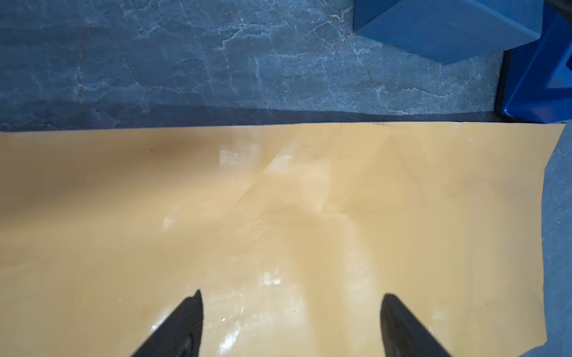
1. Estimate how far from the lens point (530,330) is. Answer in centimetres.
I'd estimate 36.6 cm.
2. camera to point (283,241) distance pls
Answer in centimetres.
Maybe 20.2 cm.
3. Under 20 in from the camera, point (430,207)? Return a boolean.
true
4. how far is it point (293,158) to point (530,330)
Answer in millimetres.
The distance is about 429 mm.
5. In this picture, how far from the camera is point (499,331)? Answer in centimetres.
33.4 cm or so.
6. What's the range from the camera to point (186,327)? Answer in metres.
Around 0.082 m.
